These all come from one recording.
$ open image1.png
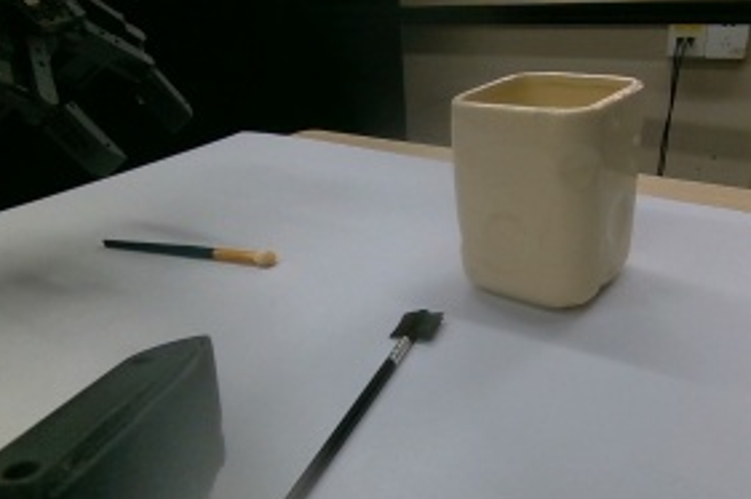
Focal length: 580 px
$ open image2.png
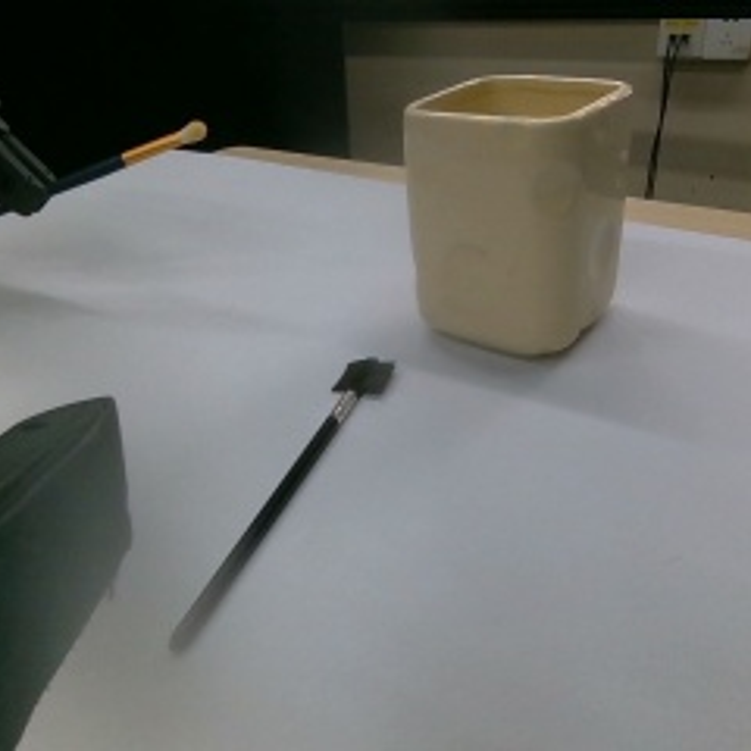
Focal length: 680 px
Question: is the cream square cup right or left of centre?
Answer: right

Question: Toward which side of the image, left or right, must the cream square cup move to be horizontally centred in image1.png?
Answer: left

